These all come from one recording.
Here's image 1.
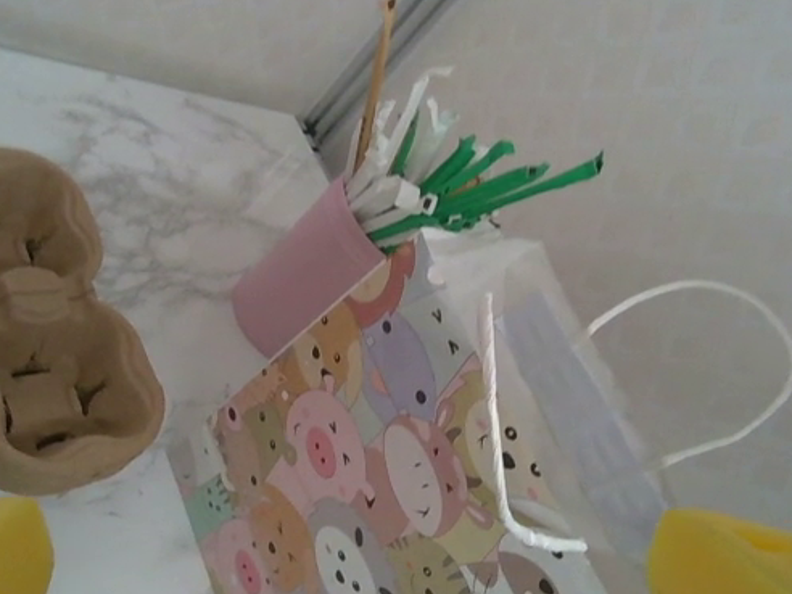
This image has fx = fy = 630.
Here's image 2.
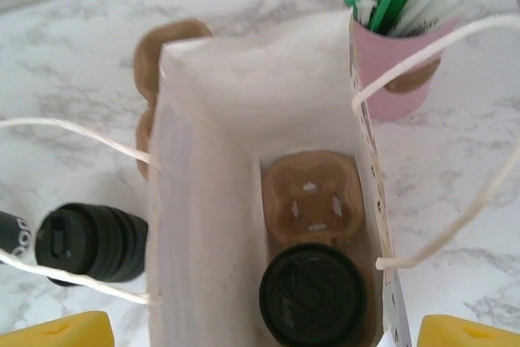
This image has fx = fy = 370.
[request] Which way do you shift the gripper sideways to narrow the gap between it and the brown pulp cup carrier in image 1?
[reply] left
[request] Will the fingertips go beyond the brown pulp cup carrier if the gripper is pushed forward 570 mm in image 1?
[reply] yes
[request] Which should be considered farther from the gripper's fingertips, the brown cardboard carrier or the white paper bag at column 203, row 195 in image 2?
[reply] the brown cardboard carrier
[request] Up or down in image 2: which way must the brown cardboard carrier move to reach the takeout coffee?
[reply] down
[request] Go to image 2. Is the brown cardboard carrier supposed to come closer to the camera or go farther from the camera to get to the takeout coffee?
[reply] closer
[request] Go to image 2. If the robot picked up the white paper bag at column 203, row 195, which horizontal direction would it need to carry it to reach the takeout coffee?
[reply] right
